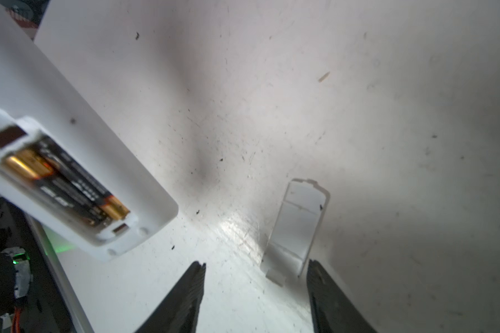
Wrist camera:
Input: Which direction, right or left, in the camera's frame, would you tell someone to slide the long slim white remote control seen at (99, 144) so it sits level with the gripper side to side?
Output: right
Input: Suppose the image is mirrored so that its left and right trade places. Is the long slim white remote control seen at (99, 144) then on the left or right side?
Output: right
